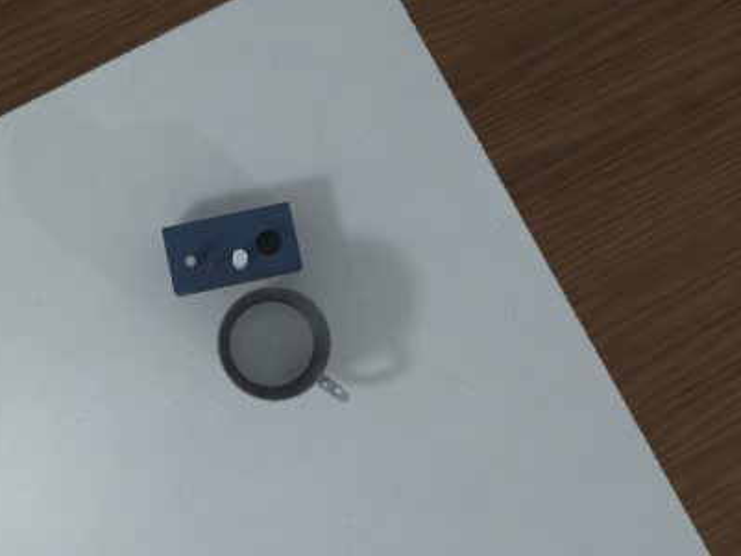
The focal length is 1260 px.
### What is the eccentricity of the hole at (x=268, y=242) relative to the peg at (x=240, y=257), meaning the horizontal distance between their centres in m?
0.030 m.

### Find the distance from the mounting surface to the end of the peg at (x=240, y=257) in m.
0.055 m.

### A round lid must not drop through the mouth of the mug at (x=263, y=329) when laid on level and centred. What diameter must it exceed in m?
0.091 m.

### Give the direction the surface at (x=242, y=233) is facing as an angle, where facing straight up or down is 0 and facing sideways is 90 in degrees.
0 degrees.

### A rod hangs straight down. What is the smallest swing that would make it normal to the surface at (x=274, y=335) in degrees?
0 degrees.

